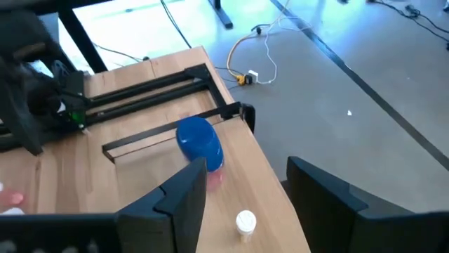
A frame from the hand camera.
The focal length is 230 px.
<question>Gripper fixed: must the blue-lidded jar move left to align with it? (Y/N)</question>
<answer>N</answer>
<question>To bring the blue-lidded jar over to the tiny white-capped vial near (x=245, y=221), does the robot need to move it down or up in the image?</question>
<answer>down</answer>
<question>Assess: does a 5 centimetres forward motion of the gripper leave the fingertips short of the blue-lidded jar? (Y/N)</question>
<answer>Y</answer>
